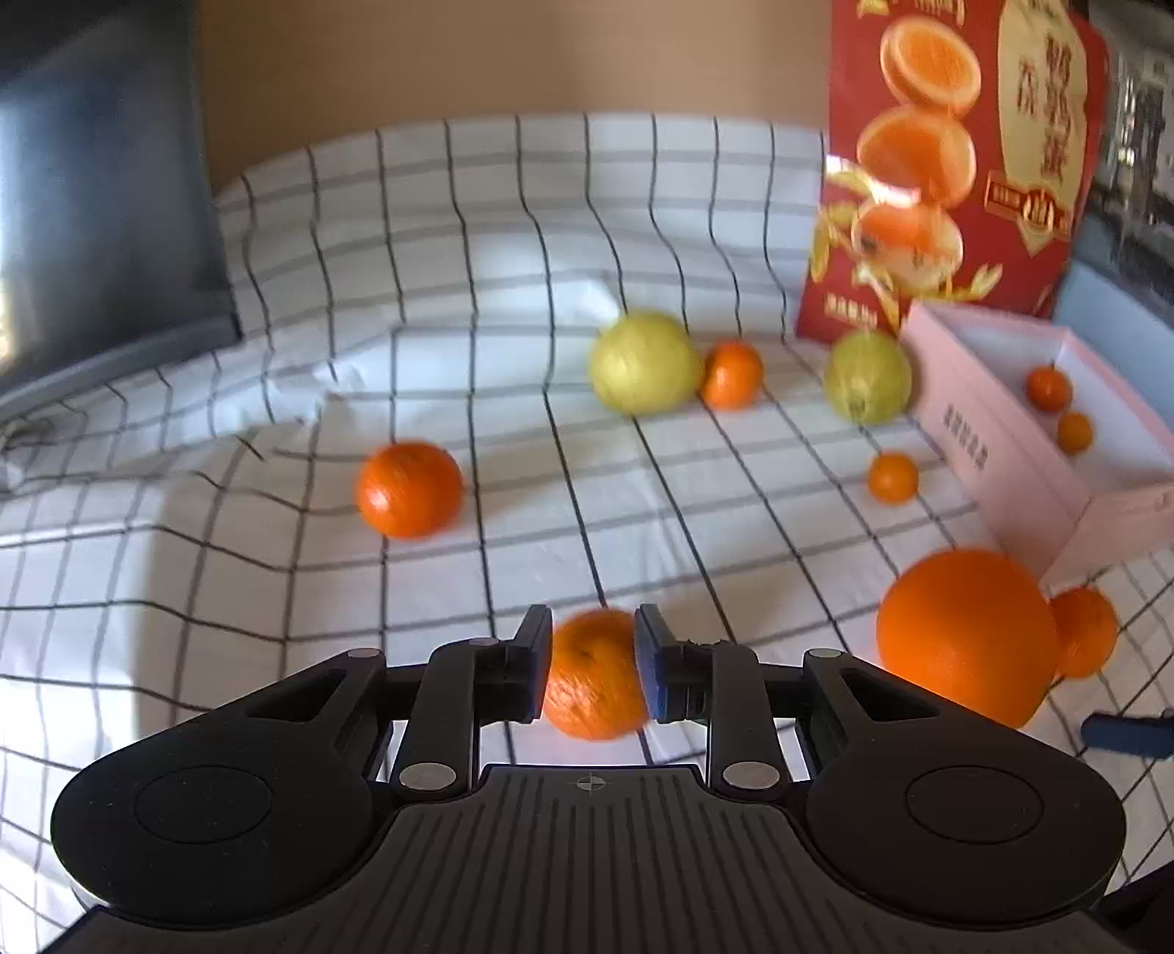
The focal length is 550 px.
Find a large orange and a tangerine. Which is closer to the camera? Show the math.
Large orange: at (968, 624), depth ≈ 14.7 cm
Tangerine: at (731, 382), depth ≈ 30.2 cm
Depths: 14.7 < 30.2
Answer: large orange
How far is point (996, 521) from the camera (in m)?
0.245
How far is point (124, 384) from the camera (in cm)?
28.7
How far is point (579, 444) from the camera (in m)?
0.304
